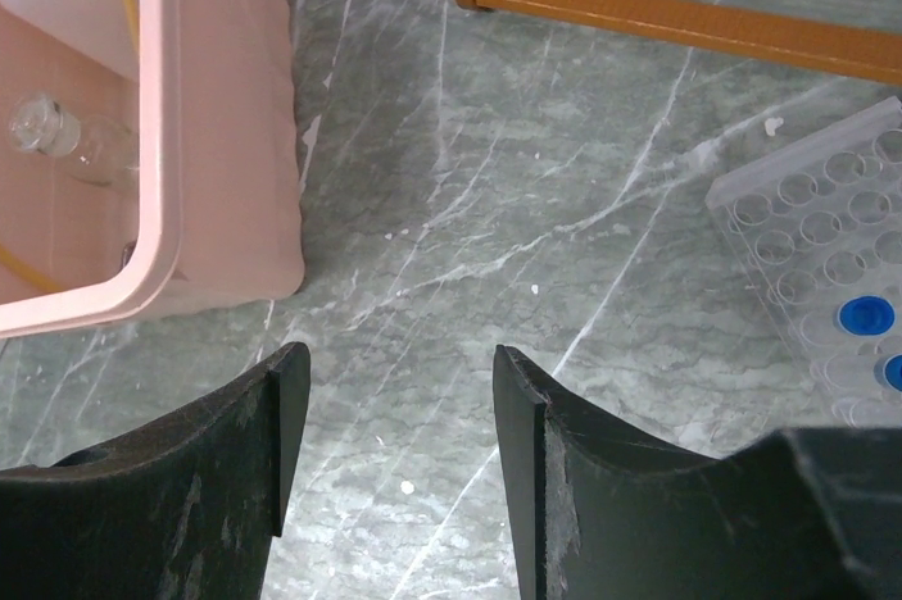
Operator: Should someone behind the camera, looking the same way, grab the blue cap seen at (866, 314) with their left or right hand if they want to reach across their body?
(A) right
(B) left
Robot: B
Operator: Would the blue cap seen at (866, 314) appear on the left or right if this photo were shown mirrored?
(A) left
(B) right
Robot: A
